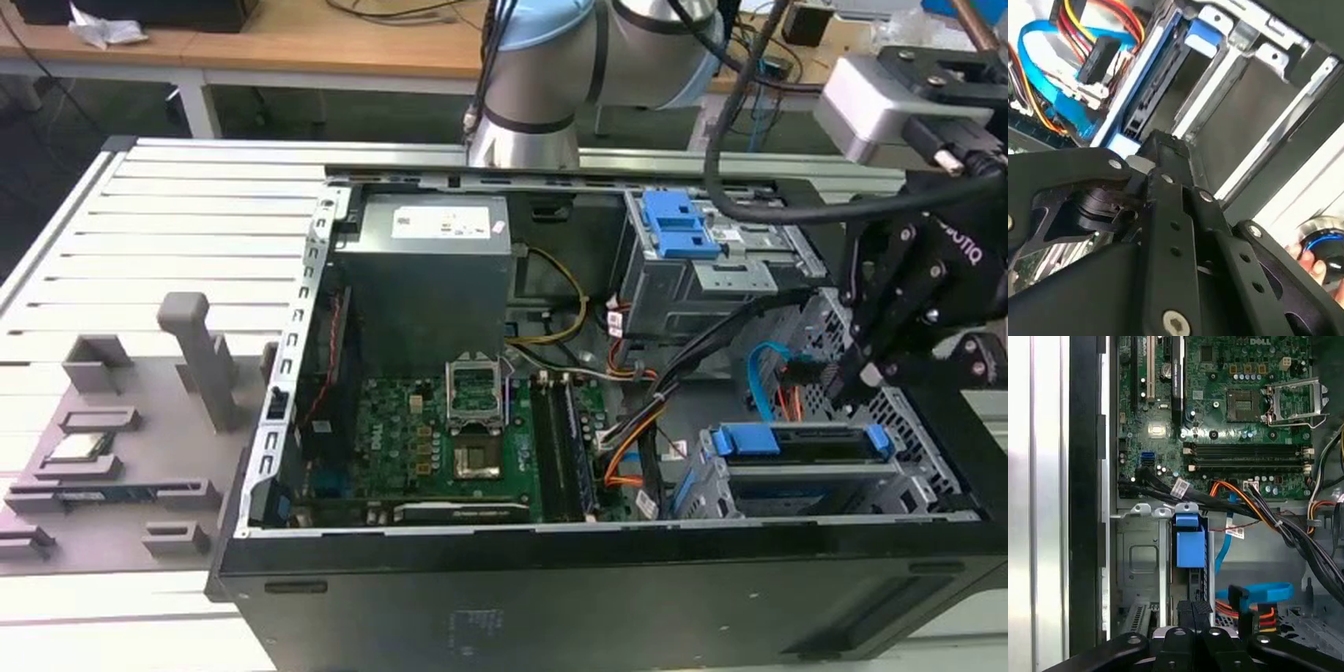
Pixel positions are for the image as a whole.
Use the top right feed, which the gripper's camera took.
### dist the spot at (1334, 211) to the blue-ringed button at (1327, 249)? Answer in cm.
5.2 centimeters

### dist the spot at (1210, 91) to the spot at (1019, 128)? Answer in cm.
20.6 centimeters

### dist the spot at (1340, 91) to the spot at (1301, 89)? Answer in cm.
1.8 centimeters

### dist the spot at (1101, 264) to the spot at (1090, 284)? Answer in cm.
0.7 centimeters

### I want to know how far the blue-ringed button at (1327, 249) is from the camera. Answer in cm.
41.9 centimeters

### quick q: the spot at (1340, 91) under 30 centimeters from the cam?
yes

